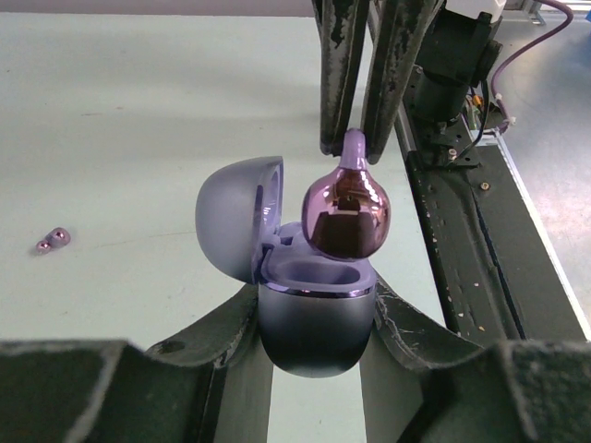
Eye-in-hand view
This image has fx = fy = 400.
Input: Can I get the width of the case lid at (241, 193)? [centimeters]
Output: 1.9
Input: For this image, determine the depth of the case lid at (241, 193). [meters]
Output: 0.091
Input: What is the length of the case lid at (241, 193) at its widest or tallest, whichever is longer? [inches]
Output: 1.1
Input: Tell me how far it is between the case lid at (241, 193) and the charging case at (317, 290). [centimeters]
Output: 2.8
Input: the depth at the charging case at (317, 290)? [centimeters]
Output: 8.5
